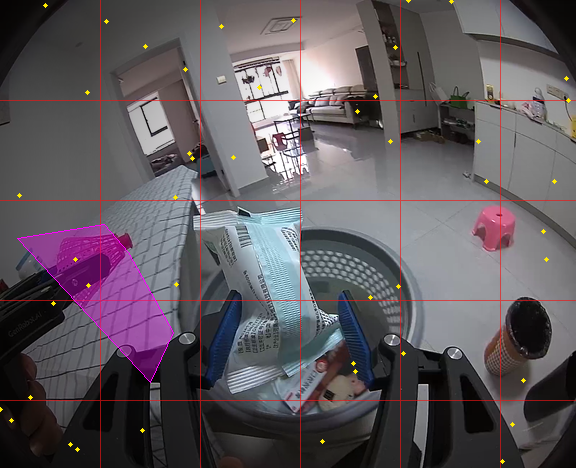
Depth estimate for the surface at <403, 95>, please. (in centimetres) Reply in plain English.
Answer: The depth of the surface at <403, 95> is 234 centimeters.
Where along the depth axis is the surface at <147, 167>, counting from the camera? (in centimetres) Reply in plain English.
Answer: The distance from the camera to the surface at <147, 167> is 194 centimeters.
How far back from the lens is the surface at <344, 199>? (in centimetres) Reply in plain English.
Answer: The surface at <344, 199> lies at roughly 179 centimeters from the camera.
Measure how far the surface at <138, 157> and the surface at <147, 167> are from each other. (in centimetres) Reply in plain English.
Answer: The distance from the surface at <138, 157> to the surface at <147, 167> is 21 centimeters.
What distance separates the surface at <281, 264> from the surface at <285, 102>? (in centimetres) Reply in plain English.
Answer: The vector from the surface at <281, 264> to the surface at <285, 102> has a length of 707 centimeters.
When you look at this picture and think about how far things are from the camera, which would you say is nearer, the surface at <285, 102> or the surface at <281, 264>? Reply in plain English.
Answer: Of the surface at <285, 102> and the surface at <281, 264>, the lower depth value goes to the surface at <281, 264>.
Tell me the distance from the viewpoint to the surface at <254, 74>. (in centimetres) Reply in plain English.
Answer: The distance between the lens and the surface at <254, 74> is 493 centimeters.
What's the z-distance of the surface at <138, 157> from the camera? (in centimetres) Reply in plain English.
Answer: The surface at <138, 157> appears at a camera distance of 174 centimeters.
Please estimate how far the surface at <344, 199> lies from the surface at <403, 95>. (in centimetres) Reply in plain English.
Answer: The real-world distance between the surface at <344, 199> and the surface at <403, 95> is approximately 224 centimeters.
